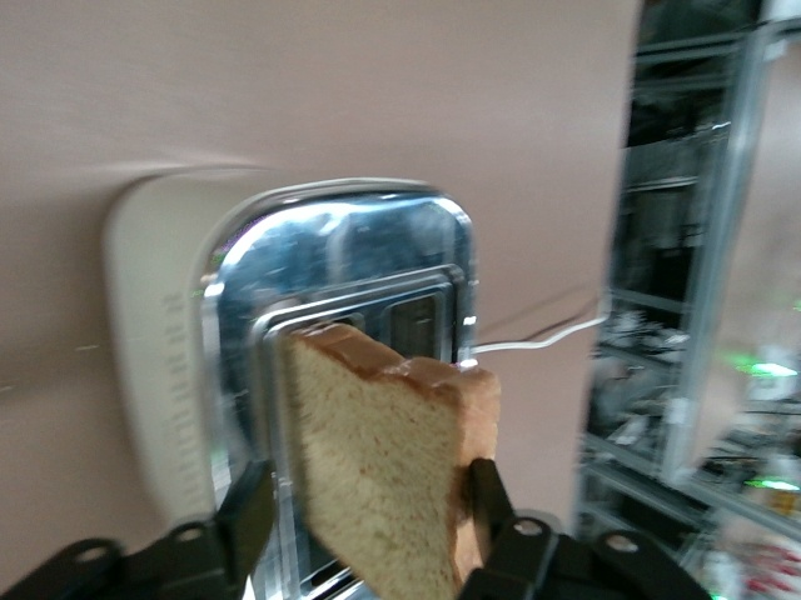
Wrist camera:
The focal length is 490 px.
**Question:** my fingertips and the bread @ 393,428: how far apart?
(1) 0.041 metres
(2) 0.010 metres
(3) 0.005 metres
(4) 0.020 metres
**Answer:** (4)

